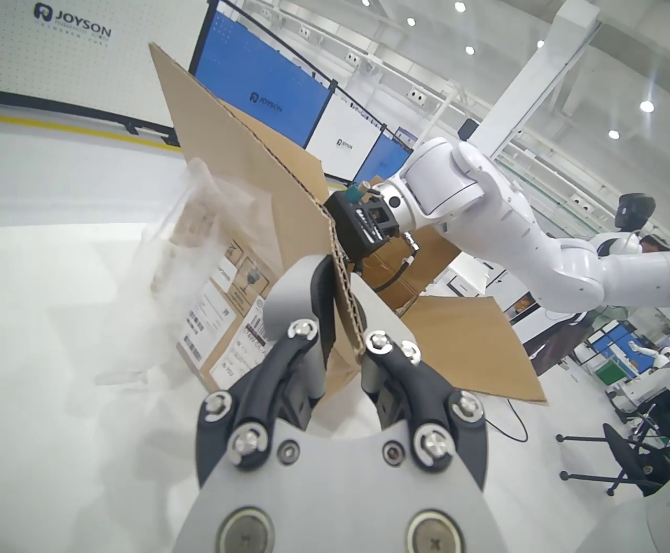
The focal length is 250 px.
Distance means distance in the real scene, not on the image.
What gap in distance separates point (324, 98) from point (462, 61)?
7.394 metres

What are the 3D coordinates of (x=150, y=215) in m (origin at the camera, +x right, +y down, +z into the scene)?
(-1.082, -0.343, 1.363)

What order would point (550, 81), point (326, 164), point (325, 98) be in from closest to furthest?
point (325, 98) → point (326, 164) → point (550, 81)

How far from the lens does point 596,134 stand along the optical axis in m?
6.440

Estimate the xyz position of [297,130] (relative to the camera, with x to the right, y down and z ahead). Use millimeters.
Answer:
(-520, -1668, 2820)

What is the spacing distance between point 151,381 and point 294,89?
9.703 ft

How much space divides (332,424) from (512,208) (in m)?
0.391

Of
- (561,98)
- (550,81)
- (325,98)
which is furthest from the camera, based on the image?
(561,98)

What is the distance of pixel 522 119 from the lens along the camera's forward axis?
5686 millimetres

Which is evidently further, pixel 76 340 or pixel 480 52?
pixel 480 52

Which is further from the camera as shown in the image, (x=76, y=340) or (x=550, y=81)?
(x=550, y=81)

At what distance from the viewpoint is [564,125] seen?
22.889ft

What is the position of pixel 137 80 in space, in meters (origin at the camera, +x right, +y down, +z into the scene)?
(-1.450, -1.377, 1.627)

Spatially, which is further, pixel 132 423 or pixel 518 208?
pixel 518 208

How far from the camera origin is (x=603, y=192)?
254.85 inches

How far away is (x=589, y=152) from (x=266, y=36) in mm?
9163

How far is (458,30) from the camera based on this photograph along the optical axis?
6.879m

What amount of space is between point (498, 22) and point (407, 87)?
111.36 inches

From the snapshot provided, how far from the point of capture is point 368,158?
4102 millimetres

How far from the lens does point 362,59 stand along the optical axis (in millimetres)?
7591

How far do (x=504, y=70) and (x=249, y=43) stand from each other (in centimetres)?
839.9

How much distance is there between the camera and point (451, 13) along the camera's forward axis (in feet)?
21.090

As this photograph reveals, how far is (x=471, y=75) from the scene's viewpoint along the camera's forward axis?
7.193m
